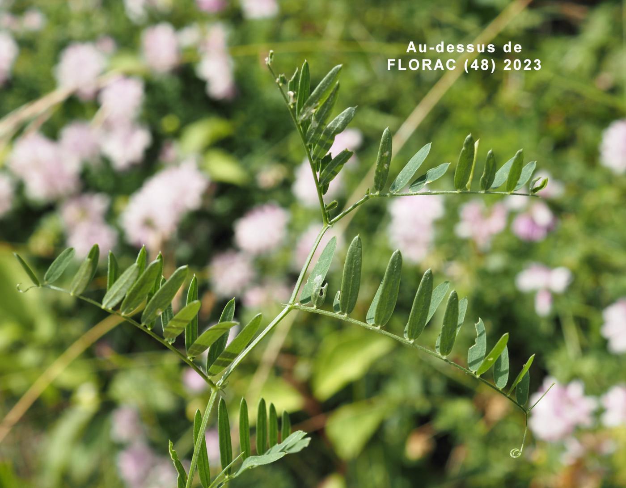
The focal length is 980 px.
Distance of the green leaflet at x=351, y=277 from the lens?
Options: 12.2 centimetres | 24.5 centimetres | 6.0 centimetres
24.5 centimetres

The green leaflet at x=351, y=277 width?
0.5 centimetres

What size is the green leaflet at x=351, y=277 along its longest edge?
2.0 centimetres

